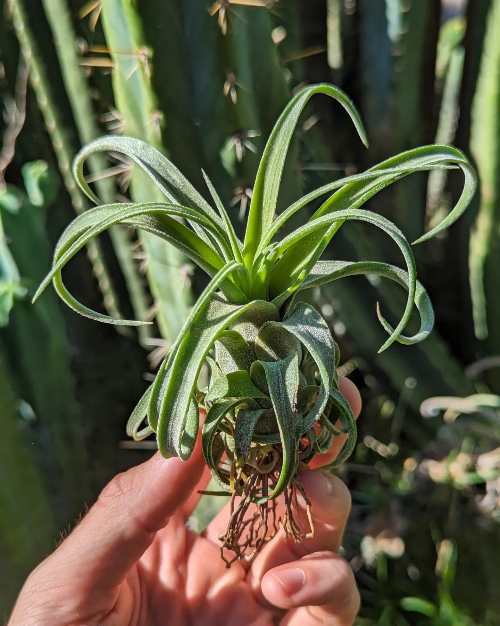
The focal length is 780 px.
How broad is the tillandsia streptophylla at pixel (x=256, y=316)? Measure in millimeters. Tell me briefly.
Around 150 mm, I'd say.

